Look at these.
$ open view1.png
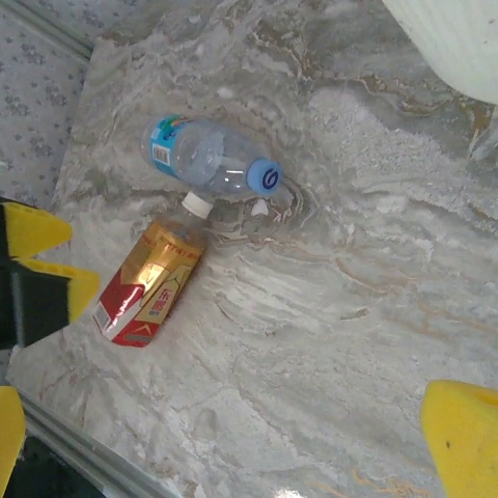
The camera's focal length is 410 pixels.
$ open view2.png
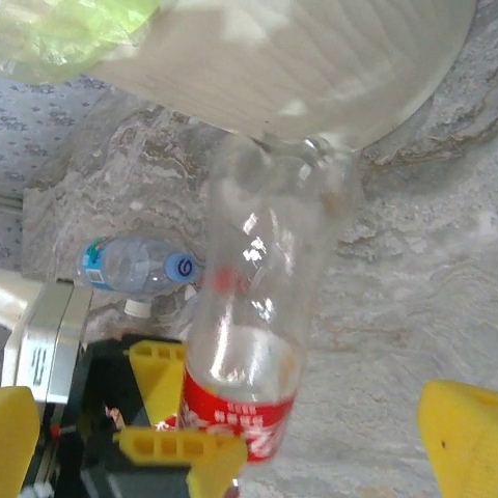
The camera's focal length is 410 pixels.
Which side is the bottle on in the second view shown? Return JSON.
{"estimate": "left"}
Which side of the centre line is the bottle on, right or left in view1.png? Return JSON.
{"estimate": "left"}
